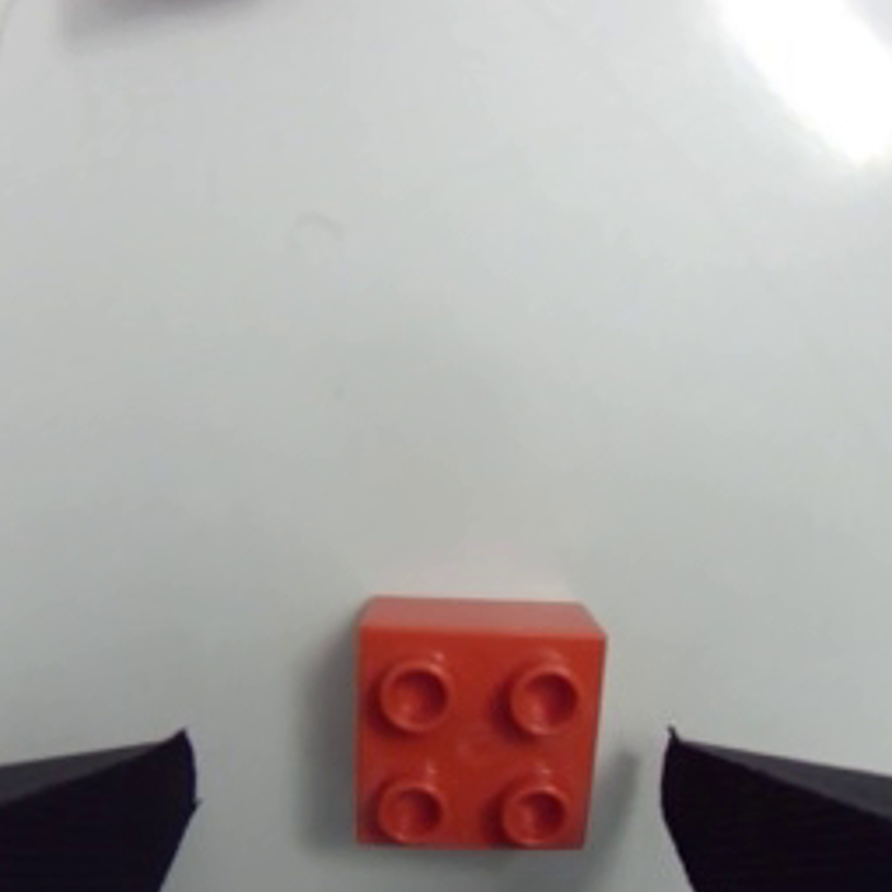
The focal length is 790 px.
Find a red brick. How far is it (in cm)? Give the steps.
Pixel: (484, 722)
Edge pixels: (358, 720), (596, 728)
Size in pixels = √((596 − 358)² + (728 − 720)²) = 238 px
Physical size ≈ 3.1 cm
Distance from the camera = focal length × physical size ÷ size in pixels = 790 × 3.1 ÷ 238 = 10.3 cm
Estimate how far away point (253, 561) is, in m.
0.118
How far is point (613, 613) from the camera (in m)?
0.118
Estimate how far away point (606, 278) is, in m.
0.110
